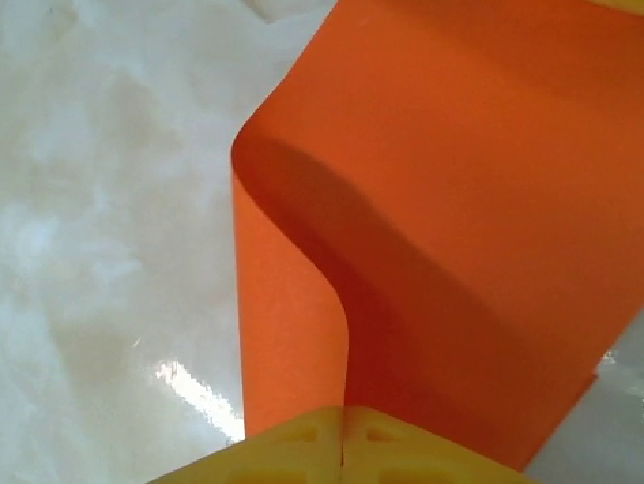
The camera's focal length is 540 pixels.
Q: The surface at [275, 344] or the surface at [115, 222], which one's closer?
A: surface at [275, 344]
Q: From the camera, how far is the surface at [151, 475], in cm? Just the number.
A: 13.7
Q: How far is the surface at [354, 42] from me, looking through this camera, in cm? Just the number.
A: 12.8
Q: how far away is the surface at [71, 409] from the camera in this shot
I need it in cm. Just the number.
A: 14.7
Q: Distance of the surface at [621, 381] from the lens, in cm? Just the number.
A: 10.4
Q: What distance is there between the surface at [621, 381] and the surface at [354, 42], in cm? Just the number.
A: 9.5
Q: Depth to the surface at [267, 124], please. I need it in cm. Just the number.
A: 13.4
